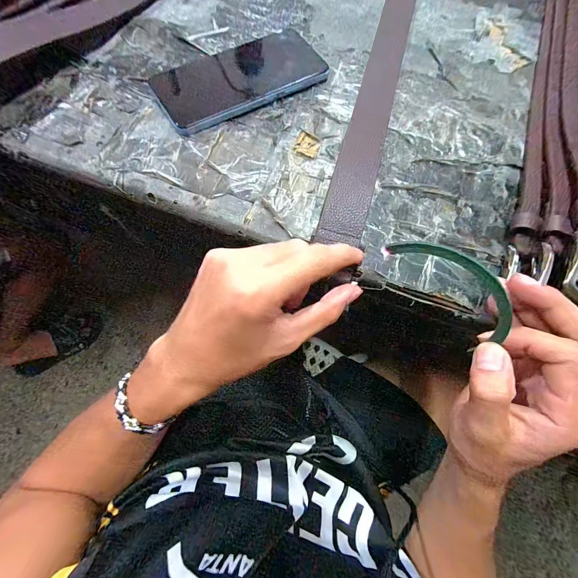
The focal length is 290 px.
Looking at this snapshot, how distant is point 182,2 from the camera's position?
0.320m

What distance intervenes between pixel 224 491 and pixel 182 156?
0.957 feet

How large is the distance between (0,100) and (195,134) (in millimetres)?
166

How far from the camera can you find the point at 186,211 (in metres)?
0.237

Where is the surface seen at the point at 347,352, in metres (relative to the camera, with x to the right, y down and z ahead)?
(0.115, 0.124, 0.572)

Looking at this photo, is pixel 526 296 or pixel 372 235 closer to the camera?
pixel 526 296

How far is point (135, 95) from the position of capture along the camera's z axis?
0.884 feet

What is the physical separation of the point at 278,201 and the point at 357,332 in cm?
39.2

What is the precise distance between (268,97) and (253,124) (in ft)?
0.122

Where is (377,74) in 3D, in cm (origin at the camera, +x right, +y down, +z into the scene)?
(9.0, -21.8, 29.7)

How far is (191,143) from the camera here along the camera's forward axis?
0.254 metres

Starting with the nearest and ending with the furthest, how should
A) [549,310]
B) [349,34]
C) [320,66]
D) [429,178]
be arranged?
[549,310], [429,178], [320,66], [349,34]

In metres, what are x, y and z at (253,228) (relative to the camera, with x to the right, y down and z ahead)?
(-0.028, -0.048, 0.232)

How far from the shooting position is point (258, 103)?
27.5 cm

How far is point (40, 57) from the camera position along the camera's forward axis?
0.265m

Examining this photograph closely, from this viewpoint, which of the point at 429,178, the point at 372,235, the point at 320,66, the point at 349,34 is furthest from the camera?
the point at 349,34

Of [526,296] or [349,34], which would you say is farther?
[349,34]

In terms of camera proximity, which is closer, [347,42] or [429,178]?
[429,178]

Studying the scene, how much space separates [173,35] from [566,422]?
461 millimetres

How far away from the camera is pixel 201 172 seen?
9.61 inches

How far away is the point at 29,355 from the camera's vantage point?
0.877 metres

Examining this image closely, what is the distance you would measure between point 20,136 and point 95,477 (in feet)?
0.939

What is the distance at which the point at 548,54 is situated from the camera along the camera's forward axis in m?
0.319
